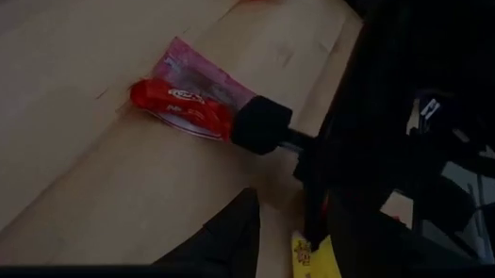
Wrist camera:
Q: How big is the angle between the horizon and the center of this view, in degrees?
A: 50°.
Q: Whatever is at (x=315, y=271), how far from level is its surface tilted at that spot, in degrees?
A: 6°.
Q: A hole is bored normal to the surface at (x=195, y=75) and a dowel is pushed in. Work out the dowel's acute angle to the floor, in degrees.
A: 86°.
